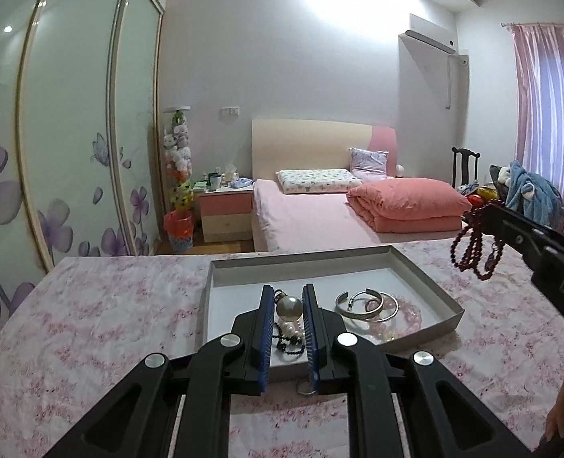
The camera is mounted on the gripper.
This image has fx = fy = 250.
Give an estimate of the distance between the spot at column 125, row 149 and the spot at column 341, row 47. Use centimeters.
213.5 cm.

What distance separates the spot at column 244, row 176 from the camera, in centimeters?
228.2 cm.

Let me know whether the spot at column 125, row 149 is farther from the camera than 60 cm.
Yes.

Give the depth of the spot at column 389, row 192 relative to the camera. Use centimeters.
128.7 cm.

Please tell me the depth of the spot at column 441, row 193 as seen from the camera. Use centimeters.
127.4 cm.

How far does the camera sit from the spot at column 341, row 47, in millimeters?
1928 mm.

